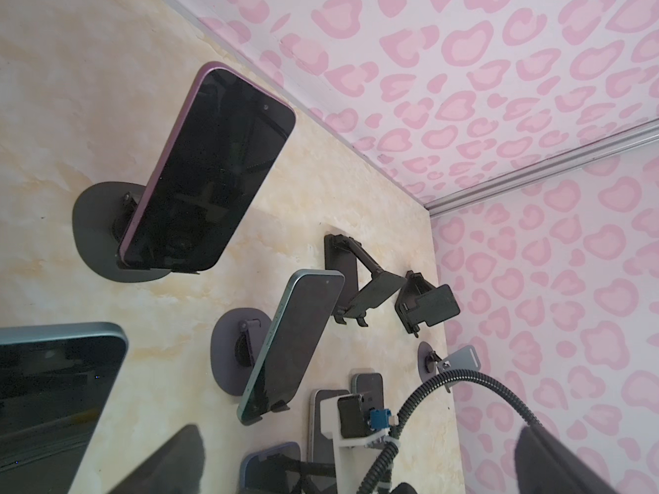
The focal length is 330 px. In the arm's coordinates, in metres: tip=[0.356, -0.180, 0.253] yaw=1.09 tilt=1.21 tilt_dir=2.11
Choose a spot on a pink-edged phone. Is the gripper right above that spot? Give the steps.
Pink-edged phone: at (231, 130)
Spot straight below the gripper: (58, 437)
Gap right in the image ~ -0.004 m
Gap up in the image ~ 0.166 m
Image right, in the arm's axes = (cos(yaw), sin(yaw)) = (cos(1.09), sin(1.09)) = (0.462, 0.887)
Image up, in the arm's axes = (-sin(yaw), cos(yaw)) = (-0.887, 0.462)
Move = gap right * image right + gap up * image up = -0.004 * (0.462, 0.887) + 0.166 * (-0.887, 0.462) = (-0.149, 0.073) m
Target = tip + move = (0.356, -0.180) + (-0.149, 0.073) = (0.207, -0.107) m
Distance to move = sqrt((-0.149)**2 + 0.073**2) = 0.166 m
Lined up (within 0.02 m)? 0.166 >= 0.02, so no
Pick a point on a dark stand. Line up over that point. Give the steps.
Dark stand: at (343, 249)
Spot straight below the gripper: (58, 437)
Gap right in the image ~ 0.272 m
Gap up in the image ~ 0.235 m
Image right, in the arm's axes = (cos(yaw), sin(yaw)) = (cos(1.09), sin(1.09)) = (0.462, 0.887)
Image up, in the arm's axes = (-sin(yaw), cos(yaw)) = (-0.887, 0.462)
Move = gap right * image right + gap up * image up = 0.272 * (0.462, 0.887) + 0.235 * (-0.887, 0.462) = (-0.083, 0.350) m
Target = tip + move = (0.356, -0.180) + (-0.083, 0.350) = (0.273, 0.170) m
Distance to move = sqrt((-0.083)**2 + 0.350**2) = 0.360 m
Already lined up (within 0.02 m)? 0.360 >= 0.02, so no
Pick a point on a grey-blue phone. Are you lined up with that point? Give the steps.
Grey-blue phone: at (307, 303)
Spot straight below the gripper: (58, 437)
Gap right in the image ~ 0.118 m
Gap up in the image ~ 0.098 m
Image right, in the arm's axes = (cos(yaw), sin(yaw)) = (cos(1.09), sin(1.09)) = (0.462, 0.887)
Image up, in the arm's axes = (-sin(yaw), cos(yaw)) = (-0.887, 0.462)
Move = gap right * image right + gap up * image up = 0.118 * (0.462, 0.887) + 0.098 * (-0.887, 0.462) = (-0.032, 0.150) m
Target = tip + move = (0.356, -0.180) + (-0.032, 0.150) = (0.324, -0.030) m
Distance to move = sqrt((-0.032)**2 + 0.150**2) = 0.153 m
Lined up (within 0.02 m)? 0.153 >= 0.02, so no
